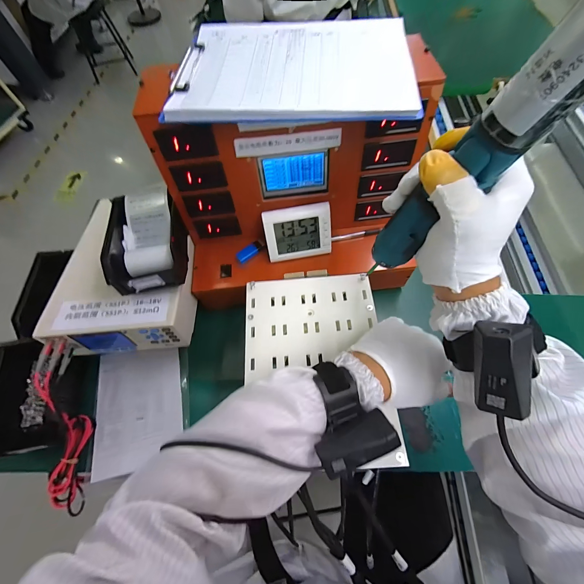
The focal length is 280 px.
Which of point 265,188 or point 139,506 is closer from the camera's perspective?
point 139,506

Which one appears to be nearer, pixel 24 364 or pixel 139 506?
pixel 139 506

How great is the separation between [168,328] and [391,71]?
0.464 metres

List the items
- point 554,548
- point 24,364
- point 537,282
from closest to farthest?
point 554,548, point 24,364, point 537,282

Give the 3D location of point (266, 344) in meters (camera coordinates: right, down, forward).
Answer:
(-0.033, 0.068, 0.360)

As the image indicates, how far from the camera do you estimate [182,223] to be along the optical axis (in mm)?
495

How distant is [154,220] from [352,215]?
34.2 cm

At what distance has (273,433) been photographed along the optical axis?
9.65 inches

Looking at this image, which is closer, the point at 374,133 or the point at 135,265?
the point at 374,133

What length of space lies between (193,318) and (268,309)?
18.8cm

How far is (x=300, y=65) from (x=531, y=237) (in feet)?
3.537

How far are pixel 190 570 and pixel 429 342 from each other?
0.286m

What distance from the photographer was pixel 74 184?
6.485 feet

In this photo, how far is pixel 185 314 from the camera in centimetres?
46.4

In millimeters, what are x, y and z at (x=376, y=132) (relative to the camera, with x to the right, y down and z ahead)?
(121, -229, 398)

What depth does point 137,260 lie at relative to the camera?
1.471 ft

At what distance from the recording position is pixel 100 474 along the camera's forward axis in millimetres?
435

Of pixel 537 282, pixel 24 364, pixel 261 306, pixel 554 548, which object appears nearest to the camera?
pixel 554 548

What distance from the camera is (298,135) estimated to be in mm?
390

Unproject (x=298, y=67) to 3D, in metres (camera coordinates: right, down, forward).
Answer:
(0.008, -0.299, 0.370)

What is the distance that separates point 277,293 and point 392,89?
288mm

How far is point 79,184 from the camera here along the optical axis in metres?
1.992

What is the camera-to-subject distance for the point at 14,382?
463 millimetres
